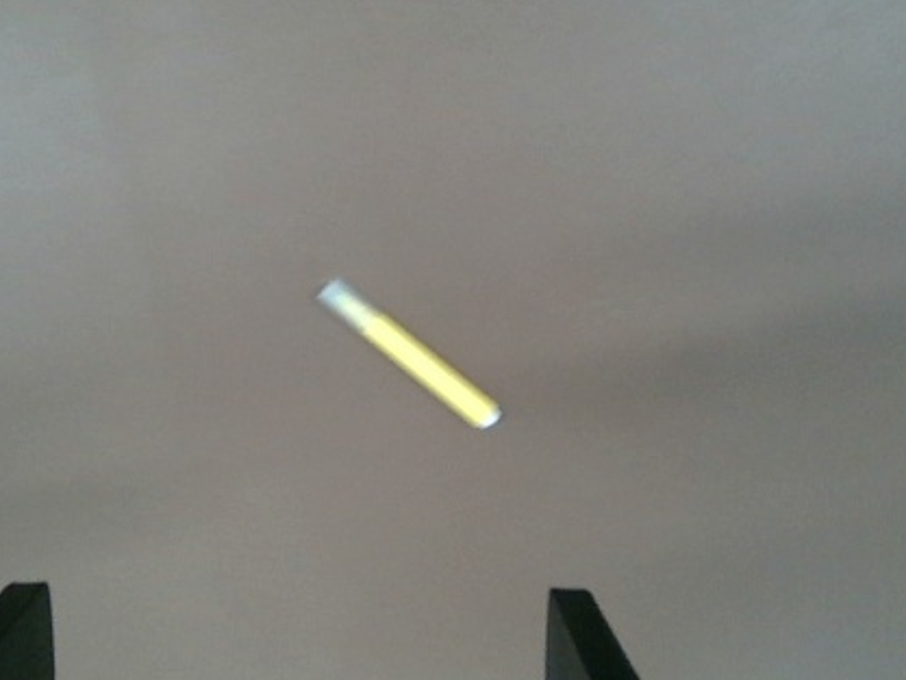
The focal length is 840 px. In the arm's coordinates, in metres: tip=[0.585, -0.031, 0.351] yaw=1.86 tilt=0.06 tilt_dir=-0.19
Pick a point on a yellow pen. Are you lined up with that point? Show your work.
Yellow pen: at (424, 363)
Going straight down, the gripper lands at: (356, 303)
Offset right in the image: about 0.041 m
Offset up in the image: about -0.037 m
Image right, in the arm's axes = (cos(yaw), sin(yaw)) = (cos(1.86), sin(1.86)) = (-0.285, 0.958)
Image up, in the arm's axes = (-sin(yaw), cos(yaw)) = (-0.958, -0.285)
Move = offset right * image right + offset up * image up = 0.041 * (-0.285, 0.958) + (-0.037) * (-0.958, -0.285) = (0.024, 0.050) m
Target = tip + move = (0.585, -0.031) + (0.024, 0.050) = (0.609, 0.019) m
Length of the move = sqrt(0.024^2 + 0.050^2) = 0.055 m
Lined up (within 0.02 m)? 0.055 >= 0.02, so no
